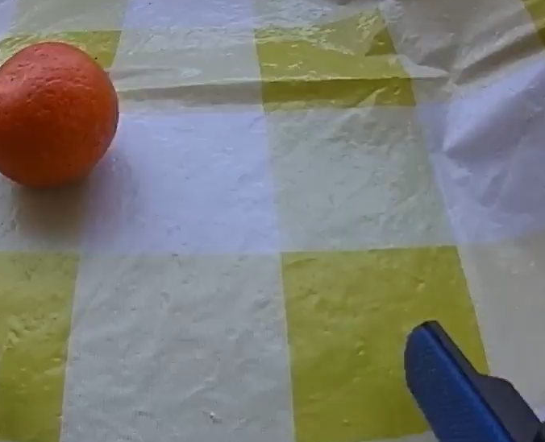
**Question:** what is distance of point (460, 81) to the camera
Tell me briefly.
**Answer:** 176 millimetres from the camera.

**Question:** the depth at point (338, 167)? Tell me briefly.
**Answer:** Looks like 164 millimetres.

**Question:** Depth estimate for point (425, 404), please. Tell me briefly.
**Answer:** It's about 107 millimetres away.

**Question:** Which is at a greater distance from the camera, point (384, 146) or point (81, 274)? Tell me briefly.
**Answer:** Point (384, 146) is more distant.

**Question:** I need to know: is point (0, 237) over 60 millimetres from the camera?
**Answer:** Yep

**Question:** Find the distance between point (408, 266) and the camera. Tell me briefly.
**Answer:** 146 millimetres, roughly.

